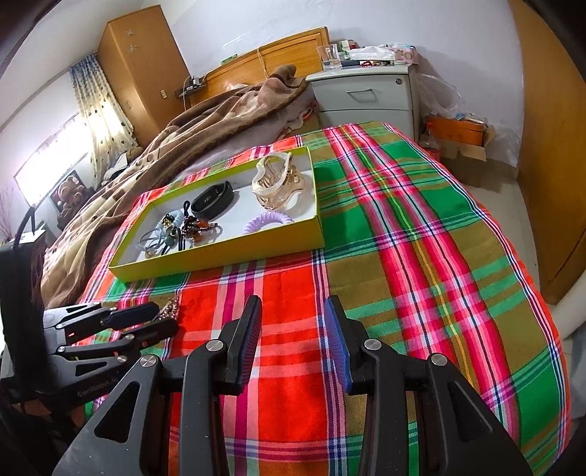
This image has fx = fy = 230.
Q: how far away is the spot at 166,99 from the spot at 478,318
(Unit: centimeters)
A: 231 centimetres
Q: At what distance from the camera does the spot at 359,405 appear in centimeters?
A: 10 centimetres
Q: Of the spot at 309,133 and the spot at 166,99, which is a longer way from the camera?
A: the spot at 166,99
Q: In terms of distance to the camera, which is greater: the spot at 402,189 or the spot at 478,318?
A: the spot at 402,189
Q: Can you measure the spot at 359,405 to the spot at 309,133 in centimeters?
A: 40 centimetres
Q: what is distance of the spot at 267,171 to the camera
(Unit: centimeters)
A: 24 centimetres
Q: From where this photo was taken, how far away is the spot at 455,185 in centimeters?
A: 19 centimetres
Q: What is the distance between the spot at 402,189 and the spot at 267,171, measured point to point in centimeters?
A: 15 centimetres
